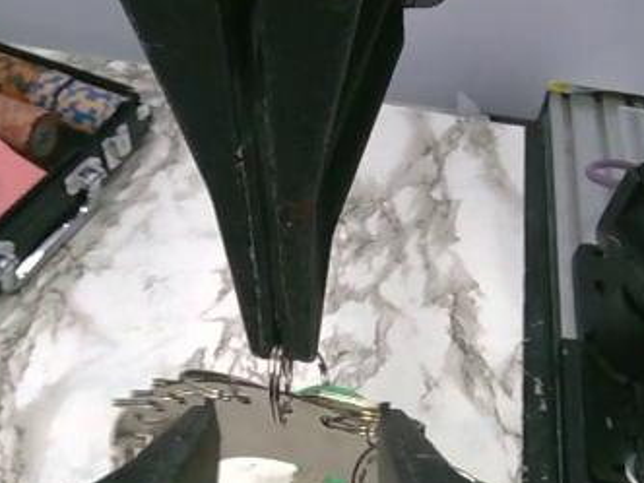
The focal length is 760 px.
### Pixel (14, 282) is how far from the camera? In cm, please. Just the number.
50.1

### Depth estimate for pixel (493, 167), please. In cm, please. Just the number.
63.7

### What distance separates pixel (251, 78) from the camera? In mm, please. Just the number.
128

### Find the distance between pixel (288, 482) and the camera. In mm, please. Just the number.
421

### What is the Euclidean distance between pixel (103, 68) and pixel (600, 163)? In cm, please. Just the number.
43.5

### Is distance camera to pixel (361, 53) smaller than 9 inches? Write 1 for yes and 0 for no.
1

